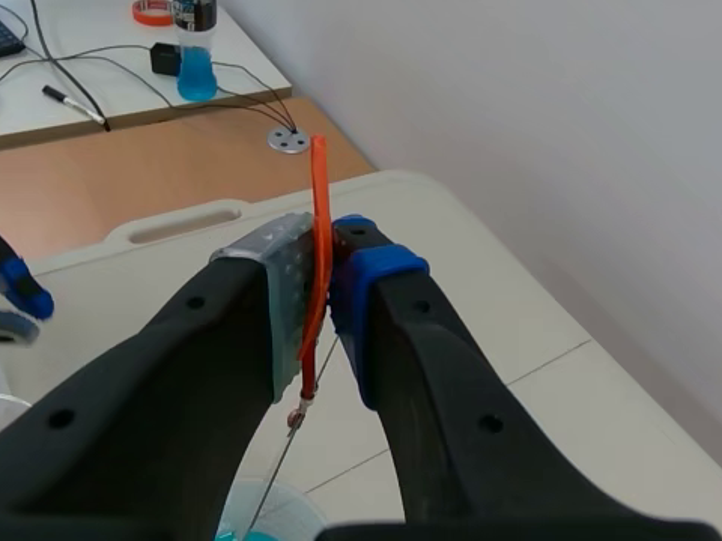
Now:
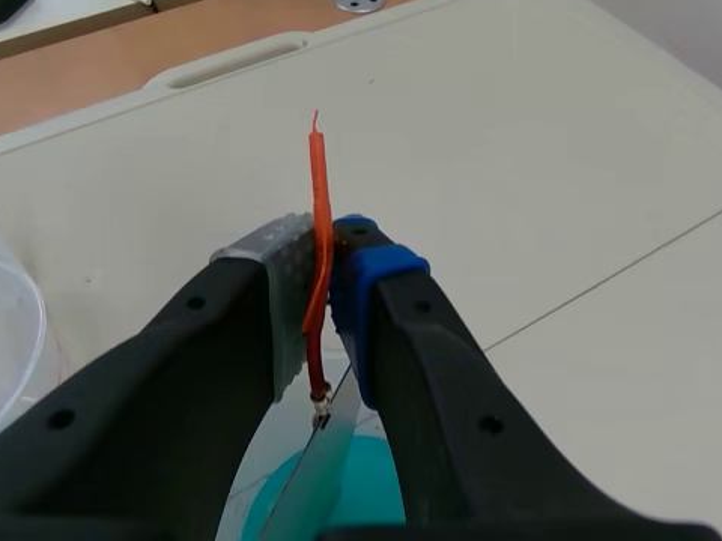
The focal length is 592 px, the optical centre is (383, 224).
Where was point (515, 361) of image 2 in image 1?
[366, 481]
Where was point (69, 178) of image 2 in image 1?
hidden
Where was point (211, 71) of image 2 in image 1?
[164, 228]
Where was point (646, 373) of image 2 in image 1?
hidden
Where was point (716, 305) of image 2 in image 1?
hidden
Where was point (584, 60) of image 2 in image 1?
[446, 249]
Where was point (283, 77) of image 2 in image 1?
[221, 242]
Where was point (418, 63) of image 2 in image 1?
hidden
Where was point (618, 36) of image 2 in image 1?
[474, 231]
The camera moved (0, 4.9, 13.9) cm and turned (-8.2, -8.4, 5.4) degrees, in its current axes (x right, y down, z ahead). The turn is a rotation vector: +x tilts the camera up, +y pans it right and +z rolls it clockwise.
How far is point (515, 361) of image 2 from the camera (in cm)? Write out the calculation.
Same point in image 1: (366, 481)
Lens distortion: small
Without the rotation = (366, 481) rotated by (8.2, 8.4, -5.4) degrees = (471, 384)
Shift in x = 471 - 515 = -44 px
Pixels from centre = 471 - 383 = 88 px
Depth = (focal length * move right - pixels from centre * move ahead) / shift = (592 * 0 - 88 * 13.9) / (-44) = (0 - 1223.2) / (-44) = -1223.2 / (-44) = 27.8 cm
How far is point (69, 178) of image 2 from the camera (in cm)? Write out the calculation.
Same point in image 1: hidden, so can't triangulate
Depth by eye ~ 34.0 cm
